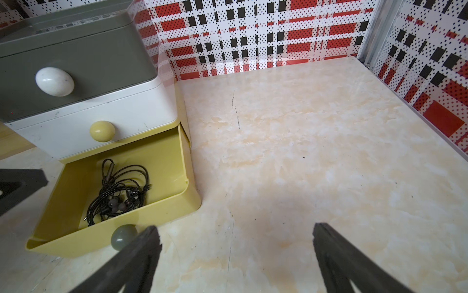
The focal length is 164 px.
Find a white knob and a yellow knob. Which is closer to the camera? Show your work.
White knob: pixel (53, 82), depth ≈ 17.6 cm
Yellow knob: pixel (101, 131), depth ≈ 22.9 cm
Comparison: 17.6 < 22.9
Closer: white knob
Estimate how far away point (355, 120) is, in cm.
33.0
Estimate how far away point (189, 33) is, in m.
0.487
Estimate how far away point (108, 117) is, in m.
0.238
